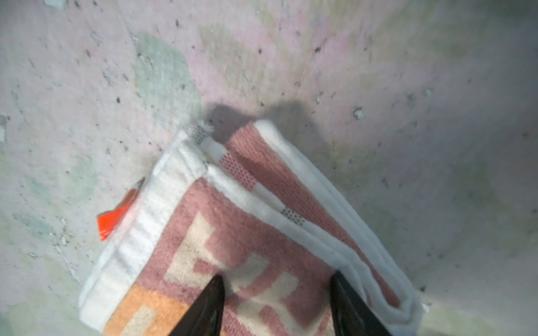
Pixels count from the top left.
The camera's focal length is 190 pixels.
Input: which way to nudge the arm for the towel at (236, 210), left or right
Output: left
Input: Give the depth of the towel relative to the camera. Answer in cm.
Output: ~7.9 cm
